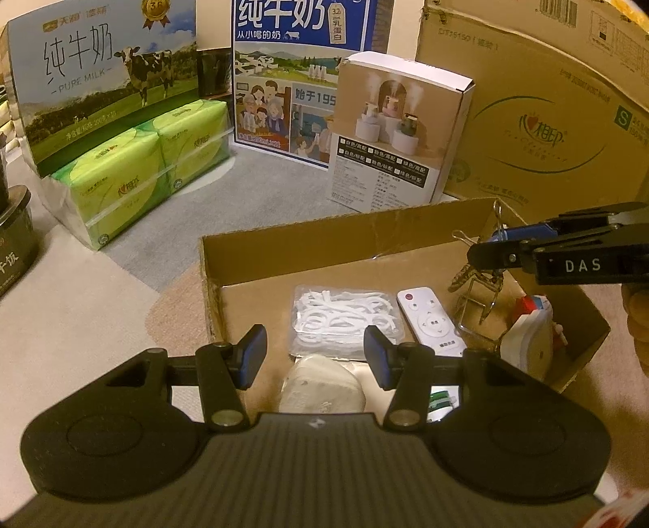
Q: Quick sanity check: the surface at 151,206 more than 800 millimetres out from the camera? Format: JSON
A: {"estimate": false}
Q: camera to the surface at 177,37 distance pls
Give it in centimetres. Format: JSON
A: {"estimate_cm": 30.2}
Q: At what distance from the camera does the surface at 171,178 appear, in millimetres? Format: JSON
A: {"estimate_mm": 356}
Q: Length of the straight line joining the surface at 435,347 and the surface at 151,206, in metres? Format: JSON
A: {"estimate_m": 0.358}
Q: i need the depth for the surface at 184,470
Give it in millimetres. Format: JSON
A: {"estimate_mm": 41}
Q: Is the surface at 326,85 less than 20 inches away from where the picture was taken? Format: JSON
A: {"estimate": true}
